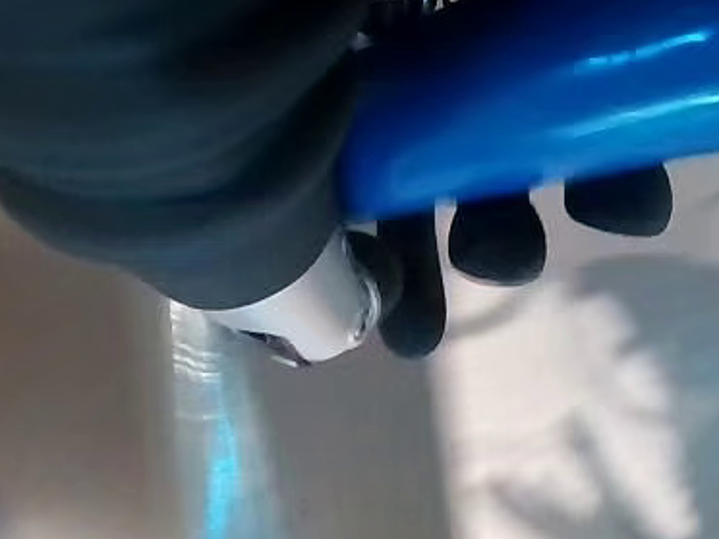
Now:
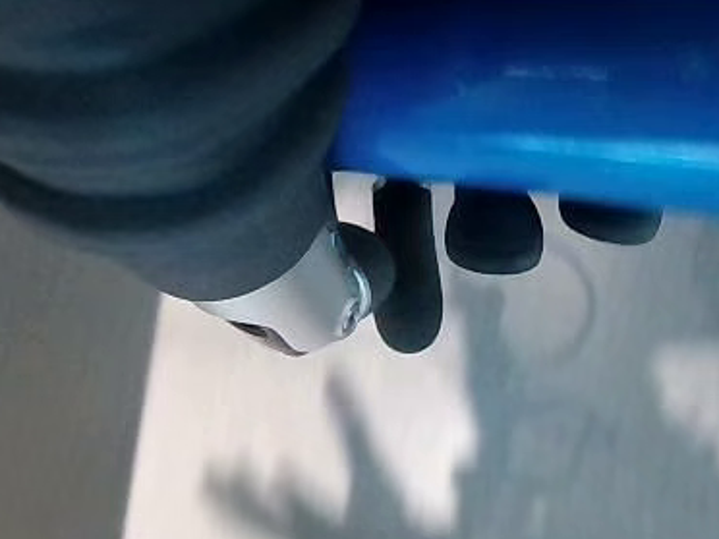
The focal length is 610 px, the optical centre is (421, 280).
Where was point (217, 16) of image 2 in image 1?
on the gripper
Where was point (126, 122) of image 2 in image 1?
on the gripper
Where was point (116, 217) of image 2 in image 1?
on the gripper
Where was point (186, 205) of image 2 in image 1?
on the gripper
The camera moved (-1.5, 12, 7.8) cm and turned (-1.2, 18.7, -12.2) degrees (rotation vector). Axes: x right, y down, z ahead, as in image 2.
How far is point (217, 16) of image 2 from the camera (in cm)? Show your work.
Match in image 1: it moves with the camera, so can't triangulate
Depth ≈ 5.5 cm
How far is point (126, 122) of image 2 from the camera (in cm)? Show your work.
Match in image 1: it moves with the camera, so can't triangulate
Depth ≈ 5.8 cm
